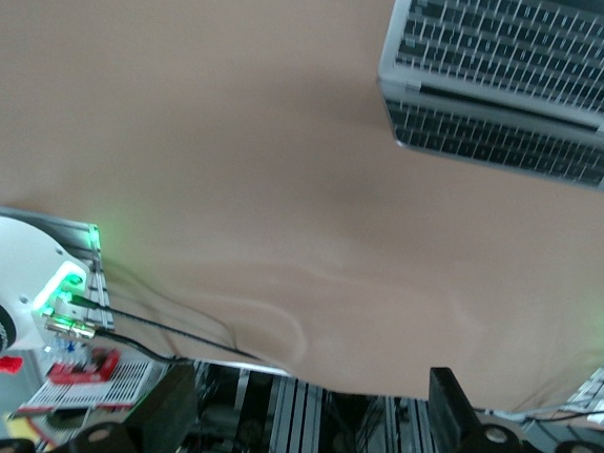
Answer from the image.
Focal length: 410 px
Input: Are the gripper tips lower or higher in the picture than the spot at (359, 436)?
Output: In the picture, the gripper tips appear higher than the spot at (359, 436).
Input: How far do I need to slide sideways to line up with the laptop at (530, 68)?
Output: I'd say 205 millimetres right.
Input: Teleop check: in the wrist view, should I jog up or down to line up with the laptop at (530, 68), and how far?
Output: 195 millimetres up in the tool frame.
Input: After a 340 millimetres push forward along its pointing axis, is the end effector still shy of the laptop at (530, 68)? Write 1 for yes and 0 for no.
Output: 0
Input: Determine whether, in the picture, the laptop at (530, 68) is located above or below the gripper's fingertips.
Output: In the picture, the laptop at (530, 68) is above the gripper's fingertips.
